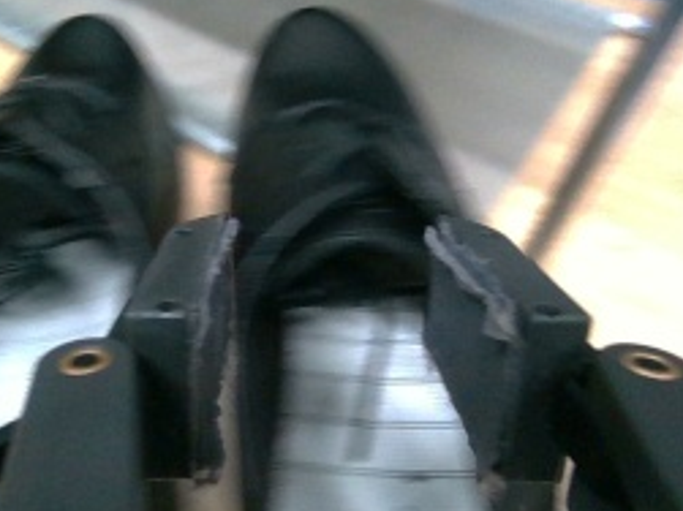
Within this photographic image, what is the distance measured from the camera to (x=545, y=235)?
225 mm

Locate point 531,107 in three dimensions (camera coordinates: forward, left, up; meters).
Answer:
(0.351, -0.108, 0.085)

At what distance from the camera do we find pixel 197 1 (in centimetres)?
38.4

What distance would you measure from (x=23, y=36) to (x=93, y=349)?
0.353m

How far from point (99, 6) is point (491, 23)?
260 millimetres

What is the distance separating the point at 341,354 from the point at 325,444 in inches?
1.23

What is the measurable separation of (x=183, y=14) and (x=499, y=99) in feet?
0.676

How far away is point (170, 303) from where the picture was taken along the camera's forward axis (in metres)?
0.074

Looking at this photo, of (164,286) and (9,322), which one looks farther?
(9,322)

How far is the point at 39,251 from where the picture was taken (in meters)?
0.197

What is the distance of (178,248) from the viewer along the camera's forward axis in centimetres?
8.9

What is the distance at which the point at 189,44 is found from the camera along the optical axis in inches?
13.95

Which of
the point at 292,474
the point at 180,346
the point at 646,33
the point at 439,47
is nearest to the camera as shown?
the point at 180,346

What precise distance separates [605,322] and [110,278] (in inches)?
8.16

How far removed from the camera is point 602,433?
0.069 m

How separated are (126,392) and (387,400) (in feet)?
0.532

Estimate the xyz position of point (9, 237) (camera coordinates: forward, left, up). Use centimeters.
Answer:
(18.9, 11.3, 0.6)

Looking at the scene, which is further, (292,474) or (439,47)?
(439,47)

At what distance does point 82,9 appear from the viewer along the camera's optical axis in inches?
14.43

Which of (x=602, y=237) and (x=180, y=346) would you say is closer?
(x=180, y=346)

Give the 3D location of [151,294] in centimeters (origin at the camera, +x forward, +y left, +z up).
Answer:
(7.5, 2.5, -0.5)

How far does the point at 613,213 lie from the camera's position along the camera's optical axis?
31.0 centimetres

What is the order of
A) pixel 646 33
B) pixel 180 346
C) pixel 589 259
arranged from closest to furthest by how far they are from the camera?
pixel 180 346, pixel 646 33, pixel 589 259
